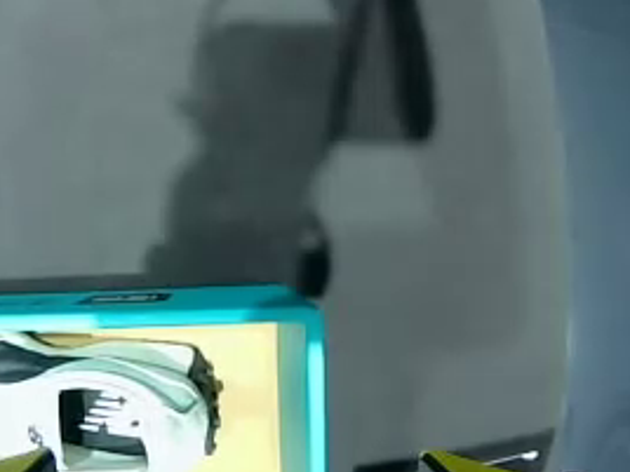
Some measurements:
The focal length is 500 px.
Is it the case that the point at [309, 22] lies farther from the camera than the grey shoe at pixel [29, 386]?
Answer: Yes.
